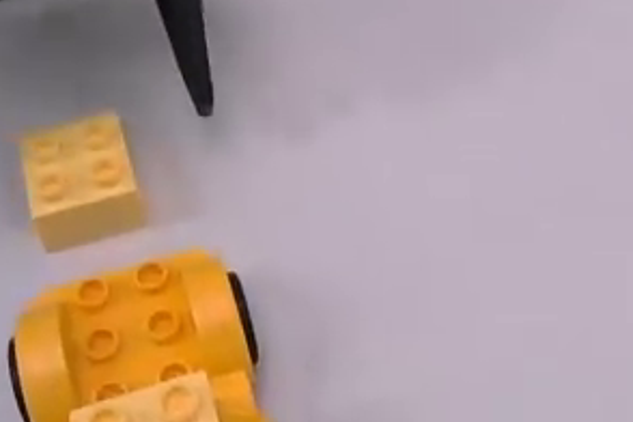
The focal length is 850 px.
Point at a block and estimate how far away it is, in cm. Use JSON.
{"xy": [76, 164], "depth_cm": 26.3}
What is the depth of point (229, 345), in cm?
22.0
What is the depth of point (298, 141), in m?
0.299
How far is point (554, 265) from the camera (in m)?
0.268
